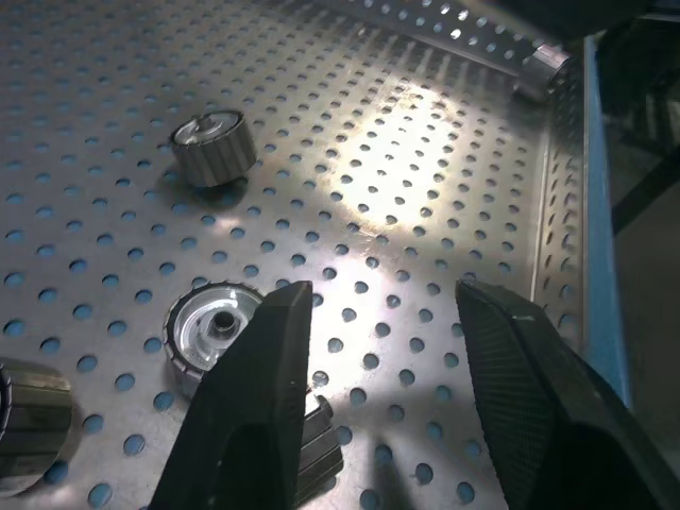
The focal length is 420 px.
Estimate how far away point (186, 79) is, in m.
0.237
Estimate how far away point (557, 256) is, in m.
0.177
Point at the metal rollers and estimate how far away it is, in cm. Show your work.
Pixel: (214, 148)
Edge pixels: (177, 160), (251, 137)
Size in the image = √((251 − 177)² + (160 − 137)²) = 77 px
True size ≈ 3.2 cm
Depth = focal length × true size / size in the image = 420 × 3.2 / 77 = 17.5 cm
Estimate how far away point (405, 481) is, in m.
0.130
